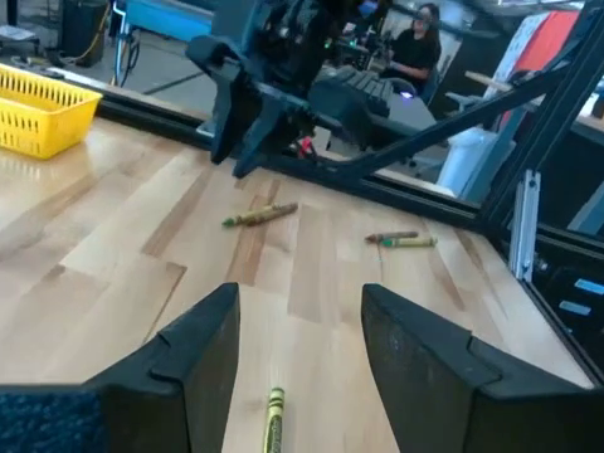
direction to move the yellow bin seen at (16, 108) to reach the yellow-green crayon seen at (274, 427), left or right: right
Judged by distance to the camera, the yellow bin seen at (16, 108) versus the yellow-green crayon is farther.
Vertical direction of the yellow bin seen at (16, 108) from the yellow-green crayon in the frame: up
